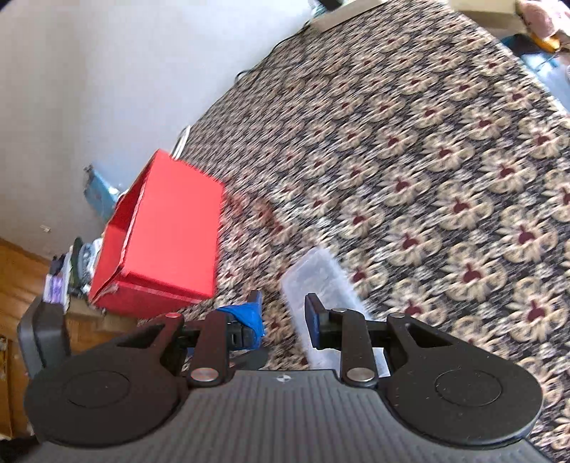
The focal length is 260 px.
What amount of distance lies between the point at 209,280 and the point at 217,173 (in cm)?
20.7

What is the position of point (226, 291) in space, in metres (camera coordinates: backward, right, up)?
(-0.334, -0.075, -0.077)

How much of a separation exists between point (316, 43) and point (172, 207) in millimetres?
406

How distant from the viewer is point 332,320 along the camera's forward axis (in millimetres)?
97

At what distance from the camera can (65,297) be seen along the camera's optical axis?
0.995 m

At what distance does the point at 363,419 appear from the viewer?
4.1 cm

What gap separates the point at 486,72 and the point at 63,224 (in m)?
2.023

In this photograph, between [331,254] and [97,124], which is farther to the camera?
[97,124]

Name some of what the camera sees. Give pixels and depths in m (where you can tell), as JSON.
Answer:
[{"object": "red box", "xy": [167, 235], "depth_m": 0.358}, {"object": "clear case", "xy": [317, 285]}]

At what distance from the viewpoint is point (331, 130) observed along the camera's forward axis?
0.989 feet

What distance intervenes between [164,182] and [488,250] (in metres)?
0.417

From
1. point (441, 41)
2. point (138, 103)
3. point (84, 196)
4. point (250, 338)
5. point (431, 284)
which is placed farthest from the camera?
point (84, 196)

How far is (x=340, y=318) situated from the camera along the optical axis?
95mm

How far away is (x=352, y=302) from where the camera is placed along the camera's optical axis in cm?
20.9

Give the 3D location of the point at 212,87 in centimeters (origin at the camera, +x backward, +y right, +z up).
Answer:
(-66.2, -20.4, 41.3)

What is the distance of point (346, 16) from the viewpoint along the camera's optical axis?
0.356 metres

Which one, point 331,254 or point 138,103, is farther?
point 138,103

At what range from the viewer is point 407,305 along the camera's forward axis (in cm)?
17.5
